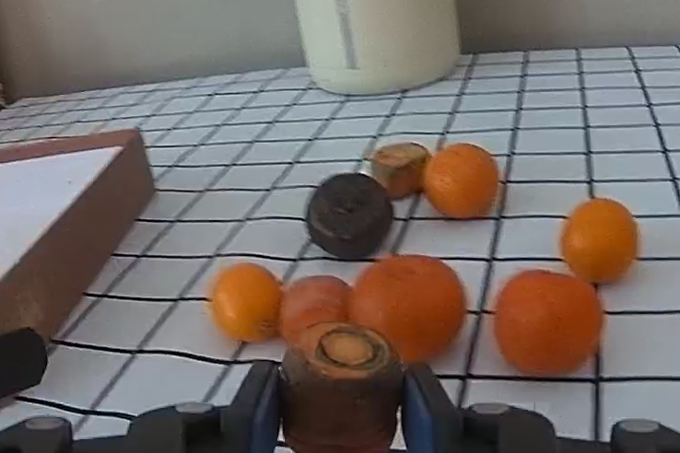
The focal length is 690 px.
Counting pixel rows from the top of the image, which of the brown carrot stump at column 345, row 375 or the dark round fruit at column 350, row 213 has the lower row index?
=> the dark round fruit
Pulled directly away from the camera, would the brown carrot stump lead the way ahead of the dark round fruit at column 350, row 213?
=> no
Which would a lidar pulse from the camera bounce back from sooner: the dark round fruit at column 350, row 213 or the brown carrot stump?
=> the brown carrot stump
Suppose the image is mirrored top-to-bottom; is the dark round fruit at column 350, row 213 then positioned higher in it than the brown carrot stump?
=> no
